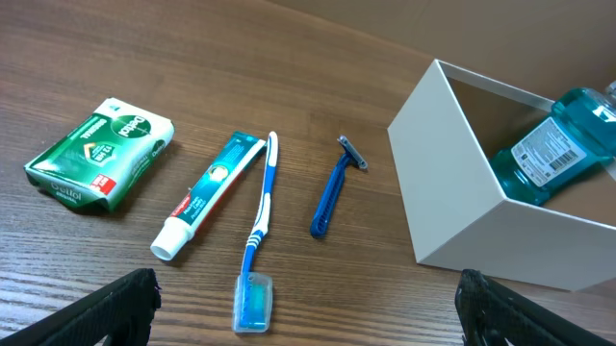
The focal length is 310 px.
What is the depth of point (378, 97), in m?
0.441
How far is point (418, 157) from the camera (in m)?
0.312
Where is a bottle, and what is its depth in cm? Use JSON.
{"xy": [568, 145], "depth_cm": 31.9}
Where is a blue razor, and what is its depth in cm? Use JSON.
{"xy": [351, 158], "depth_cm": 33.1}
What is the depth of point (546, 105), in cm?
35.7
